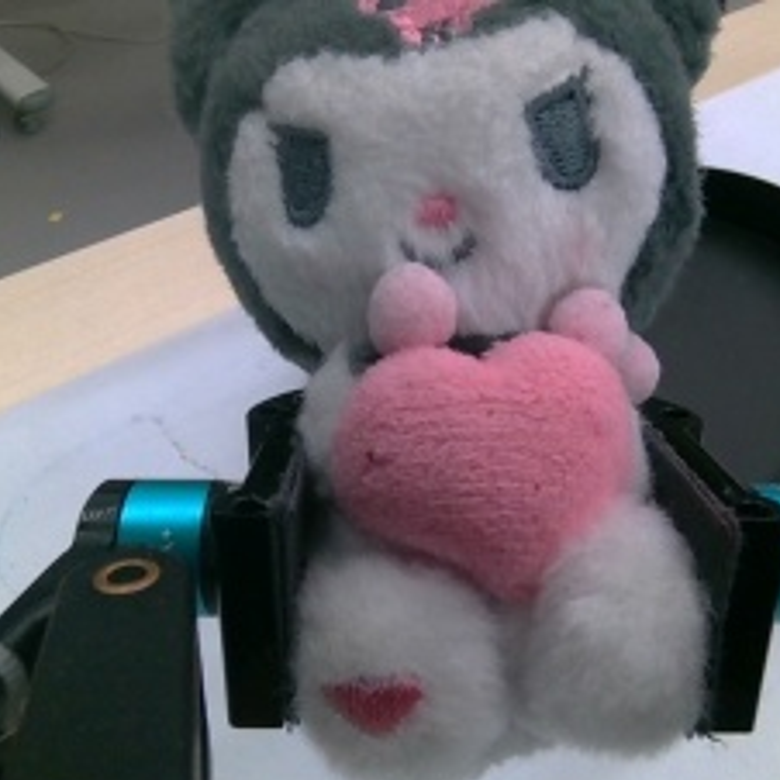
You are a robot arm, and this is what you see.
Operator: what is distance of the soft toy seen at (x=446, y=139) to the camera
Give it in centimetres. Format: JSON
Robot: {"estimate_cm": 6.4}
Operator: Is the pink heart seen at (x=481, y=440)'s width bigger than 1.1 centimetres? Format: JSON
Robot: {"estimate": true}
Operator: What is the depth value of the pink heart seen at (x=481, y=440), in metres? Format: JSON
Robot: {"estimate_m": 0.059}
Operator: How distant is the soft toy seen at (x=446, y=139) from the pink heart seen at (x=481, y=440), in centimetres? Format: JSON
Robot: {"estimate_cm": 2.6}
